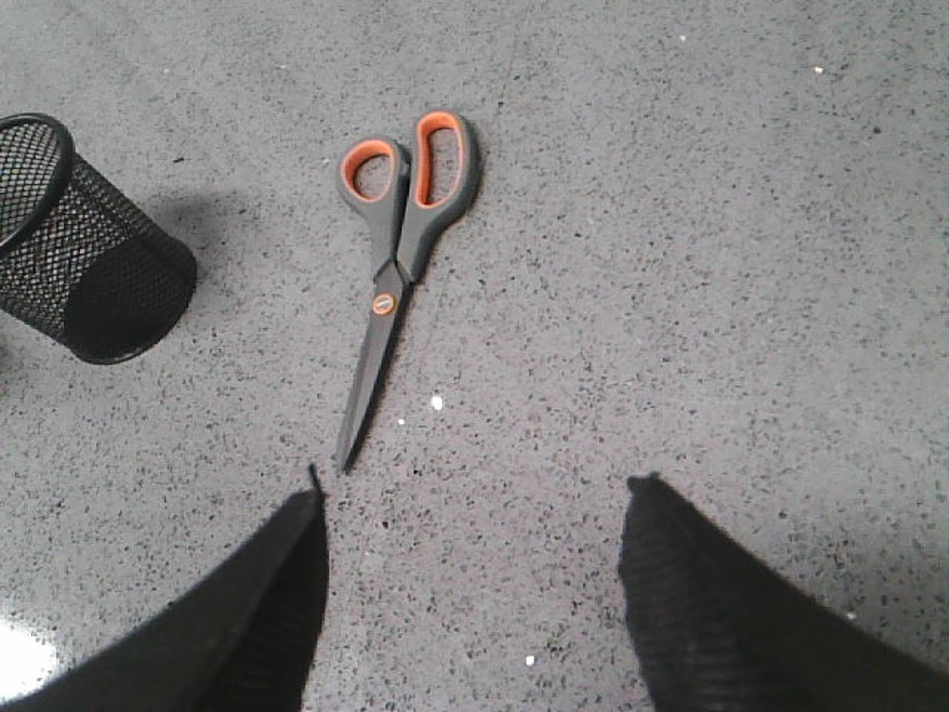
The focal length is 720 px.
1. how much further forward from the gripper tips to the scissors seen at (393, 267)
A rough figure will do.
0.24 m from the fingertips.
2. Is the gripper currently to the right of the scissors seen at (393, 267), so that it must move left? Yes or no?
yes
